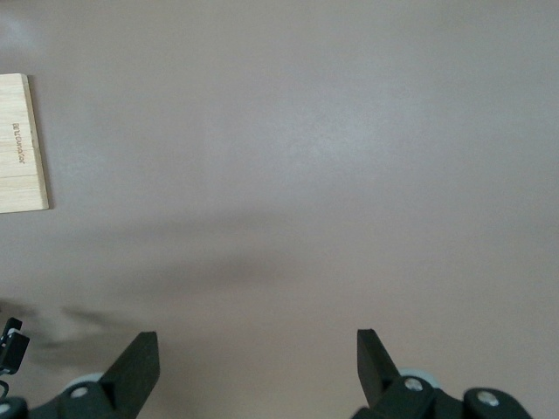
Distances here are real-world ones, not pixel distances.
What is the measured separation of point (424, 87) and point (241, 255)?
44.6cm

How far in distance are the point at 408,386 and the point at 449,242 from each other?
596mm

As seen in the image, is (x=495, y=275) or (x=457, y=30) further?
(x=495, y=275)

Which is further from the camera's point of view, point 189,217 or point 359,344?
point 189,217

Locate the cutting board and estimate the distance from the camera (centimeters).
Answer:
[22,144], 58.5 centimeters

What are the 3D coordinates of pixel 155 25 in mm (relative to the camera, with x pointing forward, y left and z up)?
(580, 219, 321)

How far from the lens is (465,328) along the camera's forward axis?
0.652m

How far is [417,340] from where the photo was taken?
0.655m

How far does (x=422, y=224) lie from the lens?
0.627 m

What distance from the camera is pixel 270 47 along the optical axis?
58.6 centimetres

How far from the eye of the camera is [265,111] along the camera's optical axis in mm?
600

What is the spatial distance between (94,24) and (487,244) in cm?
81.1

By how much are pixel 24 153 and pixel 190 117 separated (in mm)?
297

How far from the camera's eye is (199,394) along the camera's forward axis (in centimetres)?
66.6

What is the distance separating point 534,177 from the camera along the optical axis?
616 mm

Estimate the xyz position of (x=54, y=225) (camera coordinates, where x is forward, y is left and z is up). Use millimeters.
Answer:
(621, 421, -27)

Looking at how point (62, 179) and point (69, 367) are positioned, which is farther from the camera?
point (69, 367)

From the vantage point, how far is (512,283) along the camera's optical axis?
0.642 m
